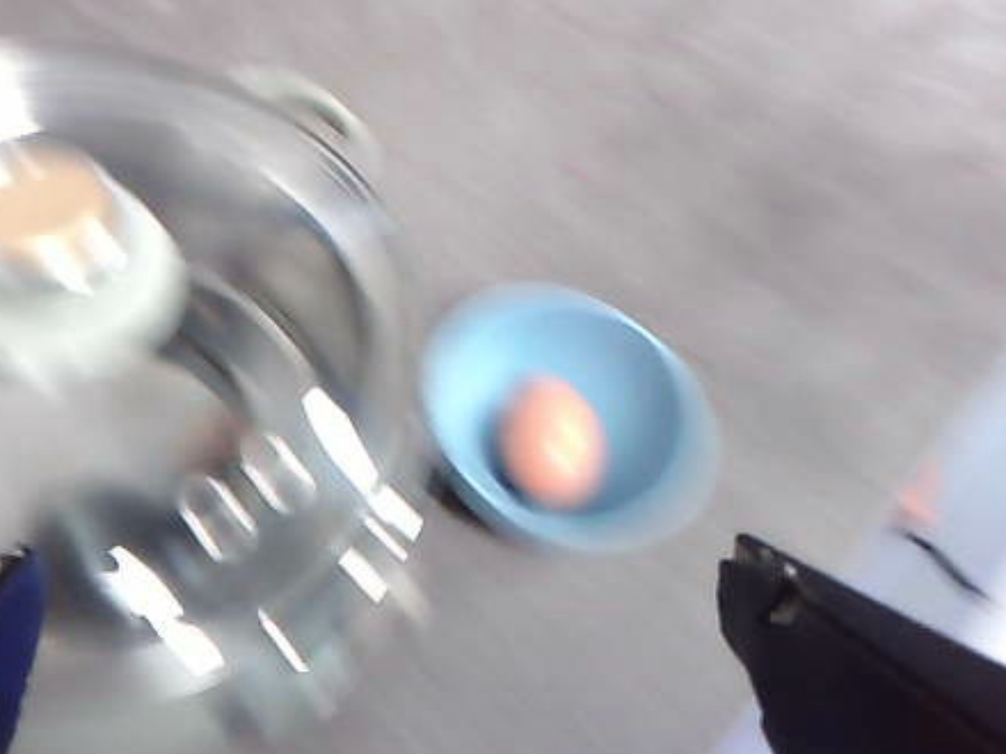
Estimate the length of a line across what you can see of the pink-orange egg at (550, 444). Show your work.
Actual size: about 5.5 cm
Edges: (508, 402), (595, 489)
Size in the image = sqrt((595 - 508)^2 + (489 - 402)^2) = 123 px
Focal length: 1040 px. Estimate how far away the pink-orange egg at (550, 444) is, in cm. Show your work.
Depth = focal length * actual size / size in the image = 1040 * 5.5 / 123 = 46.5 cm
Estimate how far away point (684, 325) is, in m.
0.55
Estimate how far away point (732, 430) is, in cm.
51.7
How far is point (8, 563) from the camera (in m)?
0.12
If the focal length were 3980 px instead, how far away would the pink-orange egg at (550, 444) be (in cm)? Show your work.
Depth = focal length * actual size / size in the image = 3980 * 5.5 / 123 = 178.0 cm
